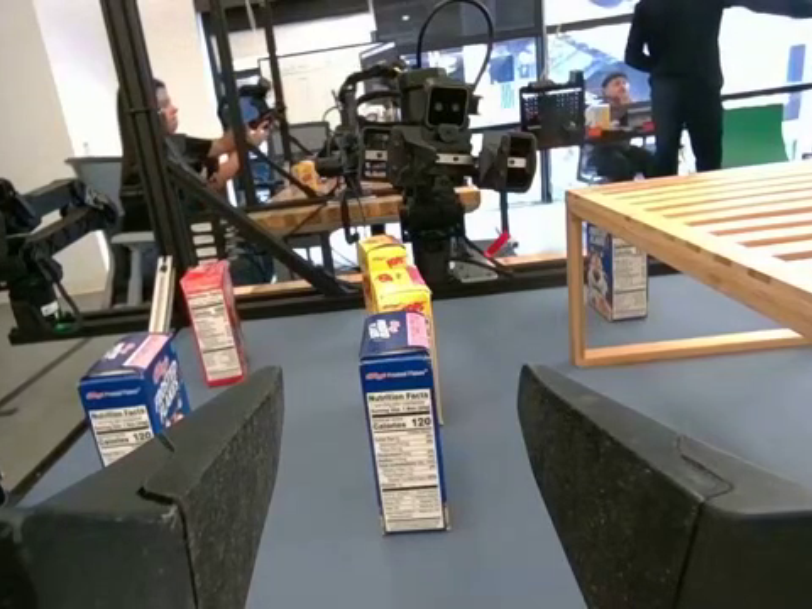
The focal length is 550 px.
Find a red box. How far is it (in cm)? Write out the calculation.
Position in the image: (205, 281)
Edge pixels: (194, 328), (239, 319)
Size in pixels = √((239 - 194)² + (328 - 319)²) = 46 px
Actual size ≈ 4.6 cm
Distance = focal length × actual size / size in pixels = 550 × 4.6 / 46 = 55.0 cm
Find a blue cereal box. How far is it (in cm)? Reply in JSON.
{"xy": [614, 259], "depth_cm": 59.0}
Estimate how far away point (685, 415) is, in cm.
42.9
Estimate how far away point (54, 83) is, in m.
3.423
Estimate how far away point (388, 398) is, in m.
0.312
